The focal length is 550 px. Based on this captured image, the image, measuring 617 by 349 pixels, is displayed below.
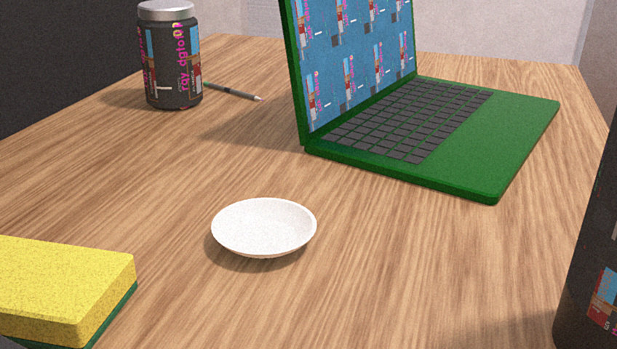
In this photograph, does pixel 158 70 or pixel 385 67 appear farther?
pixel 385 67

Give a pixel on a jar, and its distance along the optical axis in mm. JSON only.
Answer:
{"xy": [169, 54], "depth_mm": 646}

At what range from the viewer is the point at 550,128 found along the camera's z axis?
2.157 feet

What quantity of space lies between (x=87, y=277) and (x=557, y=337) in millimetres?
294

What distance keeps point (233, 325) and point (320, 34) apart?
13.32 inches

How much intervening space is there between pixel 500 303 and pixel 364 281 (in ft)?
0.30

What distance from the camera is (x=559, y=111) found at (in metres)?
0.71

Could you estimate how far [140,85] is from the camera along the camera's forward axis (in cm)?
77.0

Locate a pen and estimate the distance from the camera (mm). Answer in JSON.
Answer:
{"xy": [231, 91], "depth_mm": 739}

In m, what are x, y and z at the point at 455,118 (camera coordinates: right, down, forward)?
(0.172, -0.066, 0.645)

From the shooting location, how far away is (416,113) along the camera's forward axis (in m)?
0.66

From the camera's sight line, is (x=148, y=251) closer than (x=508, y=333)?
No

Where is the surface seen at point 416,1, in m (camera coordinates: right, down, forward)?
(0.520, -0.836, 2.645)

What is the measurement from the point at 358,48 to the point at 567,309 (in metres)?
0.41

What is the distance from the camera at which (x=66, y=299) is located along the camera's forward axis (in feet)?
1.07

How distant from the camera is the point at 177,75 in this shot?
0.66 metres

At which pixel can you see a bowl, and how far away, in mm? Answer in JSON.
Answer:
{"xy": [263, 227], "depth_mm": 446}

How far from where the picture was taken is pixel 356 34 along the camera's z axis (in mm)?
640

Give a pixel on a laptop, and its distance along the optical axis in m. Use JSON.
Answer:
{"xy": [399, 107], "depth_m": 0.672}

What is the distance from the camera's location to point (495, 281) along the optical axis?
39.5cm

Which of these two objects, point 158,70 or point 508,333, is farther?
point 158,70
